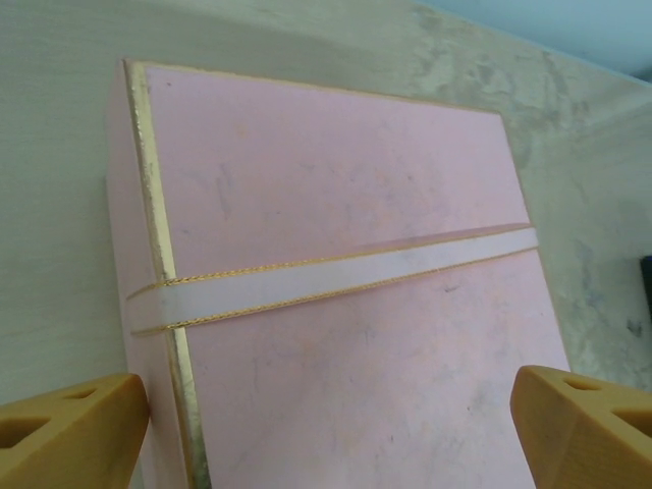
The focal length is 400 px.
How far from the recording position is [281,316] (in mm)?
92

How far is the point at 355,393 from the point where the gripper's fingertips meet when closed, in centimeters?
1.0

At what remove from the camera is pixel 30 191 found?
0.13 m

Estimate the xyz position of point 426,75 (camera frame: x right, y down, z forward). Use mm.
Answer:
(70, -111, 264)

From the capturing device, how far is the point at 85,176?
140 mm

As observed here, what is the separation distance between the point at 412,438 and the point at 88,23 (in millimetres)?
185

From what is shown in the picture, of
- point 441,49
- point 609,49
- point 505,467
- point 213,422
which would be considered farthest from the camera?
point 609,49

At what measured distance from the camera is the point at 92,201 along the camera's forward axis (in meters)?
0.14

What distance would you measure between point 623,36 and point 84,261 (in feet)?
2.03

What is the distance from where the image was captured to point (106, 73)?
0.500ft

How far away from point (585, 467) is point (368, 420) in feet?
0.15

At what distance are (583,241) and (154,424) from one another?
35.7 centimetres

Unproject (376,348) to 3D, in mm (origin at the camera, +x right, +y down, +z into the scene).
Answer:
(14, 28, 105)

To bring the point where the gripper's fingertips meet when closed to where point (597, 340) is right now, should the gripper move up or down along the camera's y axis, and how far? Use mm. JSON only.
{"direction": "down", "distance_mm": 44}

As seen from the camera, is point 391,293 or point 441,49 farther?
point 441,49

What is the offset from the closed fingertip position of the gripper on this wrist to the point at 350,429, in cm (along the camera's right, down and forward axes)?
(0.6, 1.2, 0.3)

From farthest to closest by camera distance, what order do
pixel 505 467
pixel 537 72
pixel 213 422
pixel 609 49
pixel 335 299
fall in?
1. pixel 609 49
2. pixel 537 72
3. pixel 505 467
4. pixel 335 299
5. pixel 213 422

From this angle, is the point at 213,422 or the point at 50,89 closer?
the point at 213,422

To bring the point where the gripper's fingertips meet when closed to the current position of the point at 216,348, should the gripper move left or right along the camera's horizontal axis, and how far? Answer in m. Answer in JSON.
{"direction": "left", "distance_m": 0.023}

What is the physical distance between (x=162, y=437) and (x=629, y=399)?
0.10m

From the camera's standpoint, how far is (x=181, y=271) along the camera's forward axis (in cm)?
8.2

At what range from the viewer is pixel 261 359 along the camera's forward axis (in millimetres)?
88

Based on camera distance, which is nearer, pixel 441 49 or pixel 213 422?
pixel 213 422

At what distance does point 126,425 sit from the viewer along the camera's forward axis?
0.283ft

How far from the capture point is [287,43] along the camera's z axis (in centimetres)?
20.5

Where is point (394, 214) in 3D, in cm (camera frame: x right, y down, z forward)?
(2.2, -0.8, 11.9)

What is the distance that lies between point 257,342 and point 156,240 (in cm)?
3.1
